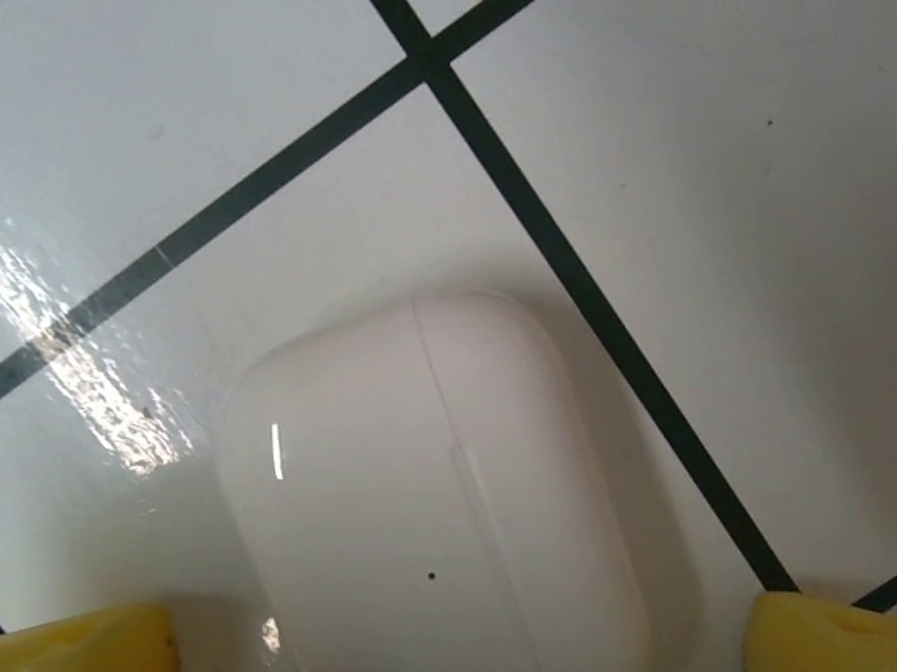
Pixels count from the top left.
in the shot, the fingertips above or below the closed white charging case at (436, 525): below
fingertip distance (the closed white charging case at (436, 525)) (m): 0.03
